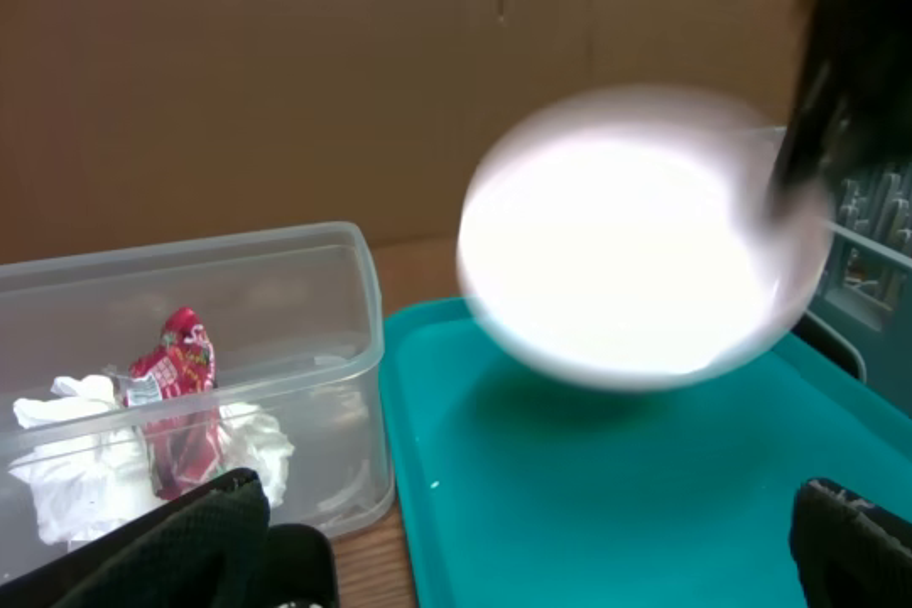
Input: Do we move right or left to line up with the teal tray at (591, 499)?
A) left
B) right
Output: B
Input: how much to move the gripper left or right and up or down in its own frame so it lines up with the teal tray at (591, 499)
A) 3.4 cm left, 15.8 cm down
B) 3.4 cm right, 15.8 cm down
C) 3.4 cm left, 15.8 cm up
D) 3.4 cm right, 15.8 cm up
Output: B
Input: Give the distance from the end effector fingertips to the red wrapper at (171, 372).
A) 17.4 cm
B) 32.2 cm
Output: B
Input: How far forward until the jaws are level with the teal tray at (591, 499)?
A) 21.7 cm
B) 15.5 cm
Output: B
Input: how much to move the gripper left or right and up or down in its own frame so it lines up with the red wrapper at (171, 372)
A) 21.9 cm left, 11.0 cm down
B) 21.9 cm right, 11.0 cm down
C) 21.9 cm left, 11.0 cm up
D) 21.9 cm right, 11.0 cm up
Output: A
